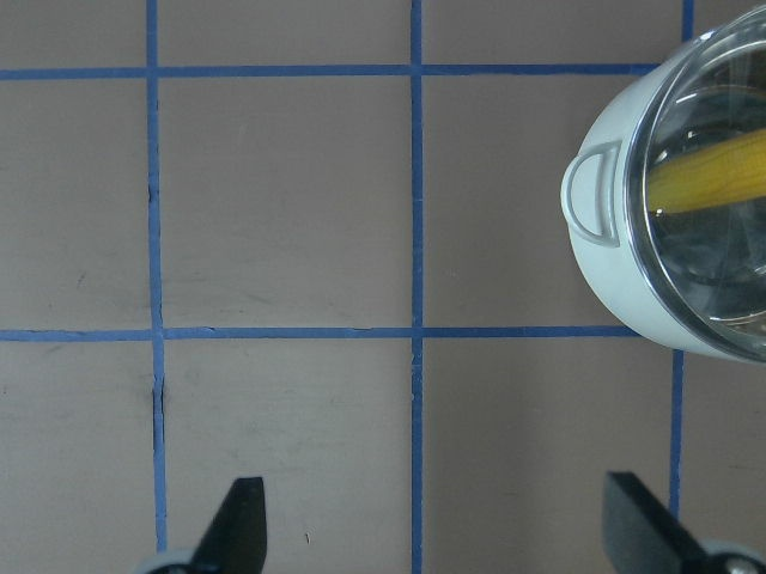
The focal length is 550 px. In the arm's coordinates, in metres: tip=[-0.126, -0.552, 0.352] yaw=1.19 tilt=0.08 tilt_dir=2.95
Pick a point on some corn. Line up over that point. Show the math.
Corn: at (722, 173)
Spot straight below the gripper: (405, 339)
Error right in the picture ≈ 0.239 m
Error up in the picture ≈ 0.133 m
Picture right, in the arm's axes = (cos(yaw), sin(yaw)) = (cos(1.19), sin(1.19)) = (0.372, 0.928)
Picture up, in the arm's axes = (-sin(yaw), cos(yaw)) = (-0.928, 0.372)
Move = error right · picture right + error up · picture up = 0.239 · (0.372, 0.928) + 0.133 · (-0.928, 0.372) = (-0.035, 0.271) m
New position = tip + move = (-0.126, -0.552) + (-0.035, 0.271) = (-0.161, -0.281) m
Distance to move = √((-0.035)² + 0.271²) = 0.273 m
Lined up before moving (within 0.02 m)? 0.273 ≥ 0.02, so no
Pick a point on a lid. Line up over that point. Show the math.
Lid: at (698, 160)
Spot straight below the gripper: (405, 339)
Error right in the picture ≈ 0.224 m
Error up in the picture ≈ 0.145 m
Picture right, in the arm's axes = (cos(yaw), sin(yaw)) = (cos(1.19), sin(1.19)) = (0.372, 0.928)
Picture up, in the arm's axes = (-sin(yaw), cos(yaw)) = (-0.928, 0.372)
Move = error right · picture right + error up · picture up = 0.224 · (0.372, 0.928) + 0.145 · (-0.928, 0.372) = (-0.051, 0.262) m
New position = tip + move = (-0.126, -0.552) + (-0.051, 0.262) = (-0.177, -0.290) m
Distance to move = √((-0.051)² + 0.262²) = 0.267 m
Lined up before moving (within 0.02 m)? 0.267 ≥ 0.02, so no
